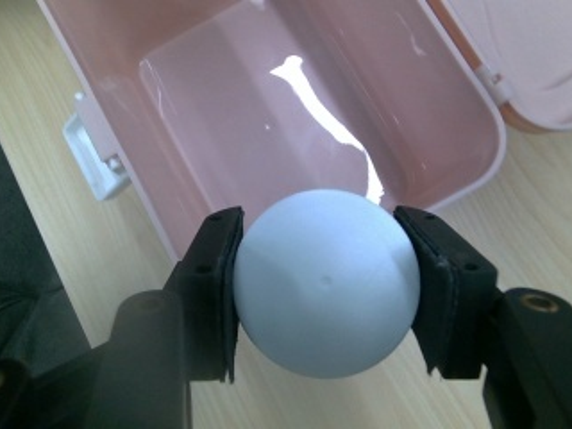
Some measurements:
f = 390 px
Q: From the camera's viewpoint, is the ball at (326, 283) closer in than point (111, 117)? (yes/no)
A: yes
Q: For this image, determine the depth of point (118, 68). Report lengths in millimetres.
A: 279
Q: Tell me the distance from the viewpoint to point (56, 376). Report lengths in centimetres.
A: 6
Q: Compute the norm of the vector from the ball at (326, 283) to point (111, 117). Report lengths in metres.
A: 0.16
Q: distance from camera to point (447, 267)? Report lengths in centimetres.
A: 7
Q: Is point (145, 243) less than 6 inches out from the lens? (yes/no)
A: no
